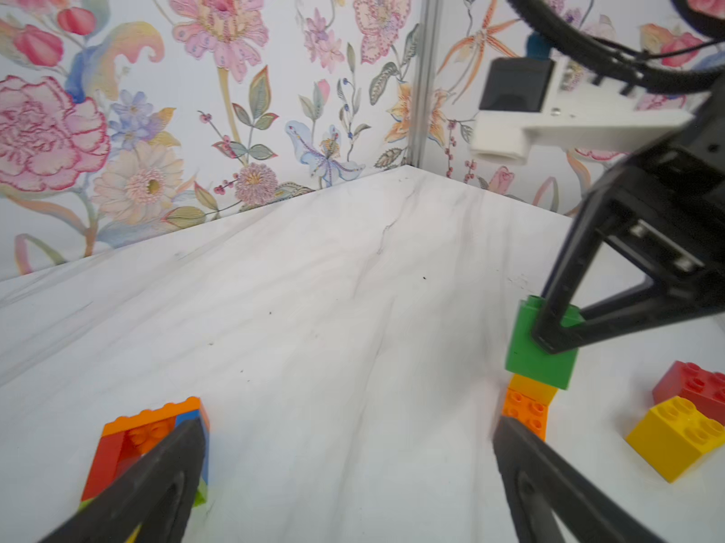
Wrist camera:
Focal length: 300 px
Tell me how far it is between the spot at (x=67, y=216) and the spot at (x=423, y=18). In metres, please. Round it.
0.80 m

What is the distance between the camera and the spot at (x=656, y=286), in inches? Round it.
6 in

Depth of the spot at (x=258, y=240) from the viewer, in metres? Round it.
0.49 m

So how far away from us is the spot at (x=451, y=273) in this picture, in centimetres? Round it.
42 cm

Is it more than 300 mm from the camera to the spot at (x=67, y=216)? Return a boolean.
True

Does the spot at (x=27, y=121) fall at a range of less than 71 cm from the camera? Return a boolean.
True

